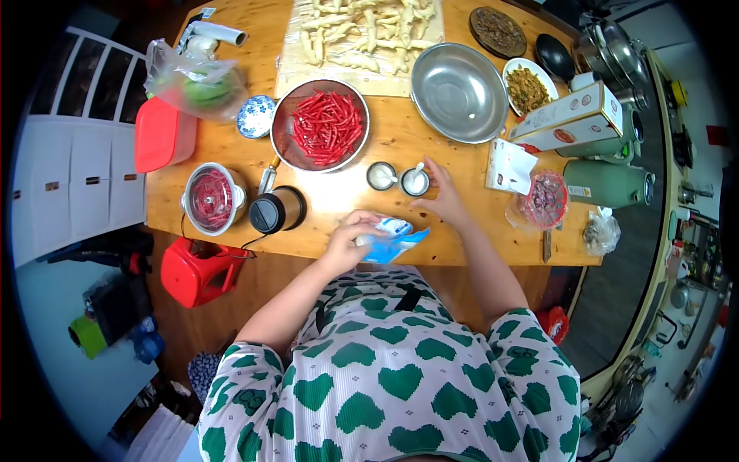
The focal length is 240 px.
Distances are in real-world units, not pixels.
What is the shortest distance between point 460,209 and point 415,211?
12.8 centimetres

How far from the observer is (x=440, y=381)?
20.2cm

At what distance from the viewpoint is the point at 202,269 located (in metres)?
0.953

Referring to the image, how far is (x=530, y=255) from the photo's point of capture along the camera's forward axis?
623 millimetres

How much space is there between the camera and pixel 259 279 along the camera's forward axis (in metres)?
1.372

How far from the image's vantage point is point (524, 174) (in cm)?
49.3

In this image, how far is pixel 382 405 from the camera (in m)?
0.183

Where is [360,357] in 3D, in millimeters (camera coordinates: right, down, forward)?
(-18, 155, 237)

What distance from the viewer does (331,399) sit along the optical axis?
179 millimetres

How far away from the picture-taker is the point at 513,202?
0.580m

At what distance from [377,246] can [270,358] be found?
27.1cm

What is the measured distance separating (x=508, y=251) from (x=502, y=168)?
0.248 meters

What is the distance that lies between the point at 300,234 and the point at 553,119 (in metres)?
0.653

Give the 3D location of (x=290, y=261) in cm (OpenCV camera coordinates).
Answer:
(-51.5, 24.4, 134.2)

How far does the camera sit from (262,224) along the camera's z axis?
1.441ft

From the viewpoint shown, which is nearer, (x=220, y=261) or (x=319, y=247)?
(x=319, y=247)

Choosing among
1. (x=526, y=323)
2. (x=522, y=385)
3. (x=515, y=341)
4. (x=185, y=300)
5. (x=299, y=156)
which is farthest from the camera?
(x=185, y=300)

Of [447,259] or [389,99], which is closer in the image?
[389,99]

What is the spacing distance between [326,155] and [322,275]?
0.280 meters

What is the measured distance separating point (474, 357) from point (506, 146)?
1.616 feet

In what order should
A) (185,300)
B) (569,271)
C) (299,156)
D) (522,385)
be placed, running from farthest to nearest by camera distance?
1. (569,271)
2. (185,300)
3. (299,156)
4. (522,385)

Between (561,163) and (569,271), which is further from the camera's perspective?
(569,271)

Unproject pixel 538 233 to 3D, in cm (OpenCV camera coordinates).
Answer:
(49.3, 4.1, 60.2)
